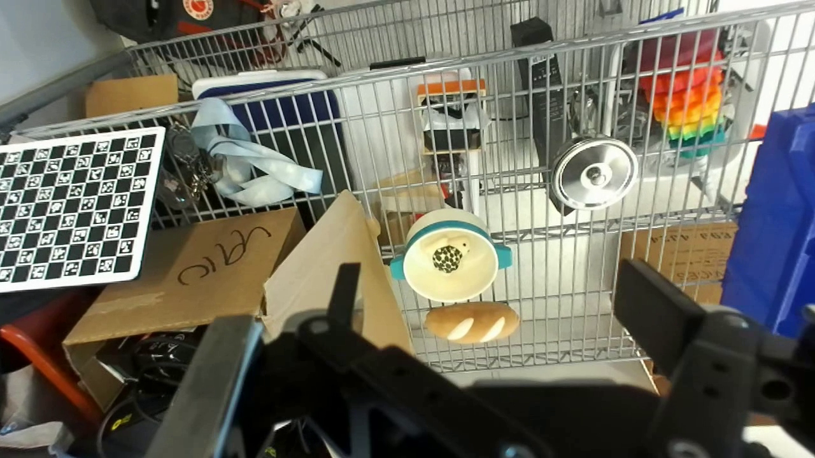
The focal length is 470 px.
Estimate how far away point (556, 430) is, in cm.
8.3
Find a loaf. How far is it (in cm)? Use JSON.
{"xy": [472, 321], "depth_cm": 74.6}
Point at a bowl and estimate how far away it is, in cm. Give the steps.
Location: (449, 288)
Endpoints: (426, 298), (479, 219)
Apparent size = sqrt((479 - 426)^2 + (298 - 219)^2) = 95 px
Physical size: about 14.0 cm
Depth = focal length * physical size / apparent size = 470 * 14.0 / 95 = 69.3 cm
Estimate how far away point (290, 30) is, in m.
1.124
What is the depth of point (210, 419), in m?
0.084
